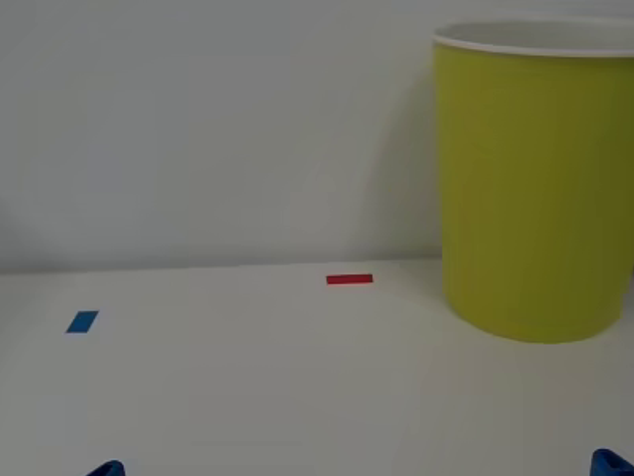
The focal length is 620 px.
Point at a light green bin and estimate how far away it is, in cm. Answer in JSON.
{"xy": [558, 184], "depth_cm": 42.6}
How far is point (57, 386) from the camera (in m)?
0.453
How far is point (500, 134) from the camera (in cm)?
42.0
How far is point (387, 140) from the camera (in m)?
0.596
